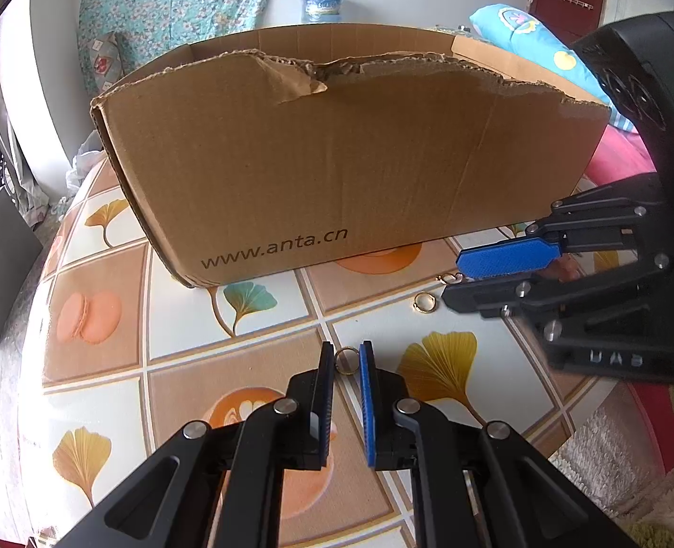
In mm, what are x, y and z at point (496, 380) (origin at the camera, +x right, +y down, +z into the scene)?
(78, 52, 121)

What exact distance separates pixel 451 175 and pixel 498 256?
5.0 centimetres

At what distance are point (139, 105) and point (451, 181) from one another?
14.9cm

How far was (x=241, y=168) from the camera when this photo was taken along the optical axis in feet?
0.339

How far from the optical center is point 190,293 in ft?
0.495

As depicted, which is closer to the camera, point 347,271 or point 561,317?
point 561,317

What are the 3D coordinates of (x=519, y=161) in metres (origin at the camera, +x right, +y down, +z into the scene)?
(0.112, -0.070, 0.144)

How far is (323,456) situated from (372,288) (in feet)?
0.329

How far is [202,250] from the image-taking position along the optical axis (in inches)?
5.08

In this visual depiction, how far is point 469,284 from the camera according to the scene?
5.08 inches

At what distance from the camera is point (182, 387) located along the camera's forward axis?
0.386ft

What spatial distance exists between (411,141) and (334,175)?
0.037 meters

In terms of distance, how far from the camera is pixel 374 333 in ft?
0.456

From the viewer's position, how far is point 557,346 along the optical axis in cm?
7.2

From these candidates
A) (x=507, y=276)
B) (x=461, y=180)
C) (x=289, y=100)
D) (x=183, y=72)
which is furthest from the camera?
(x=461, y=180)

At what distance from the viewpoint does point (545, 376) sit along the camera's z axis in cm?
12.0

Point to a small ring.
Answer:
(345, 360)

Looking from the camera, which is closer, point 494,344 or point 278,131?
point 278,131
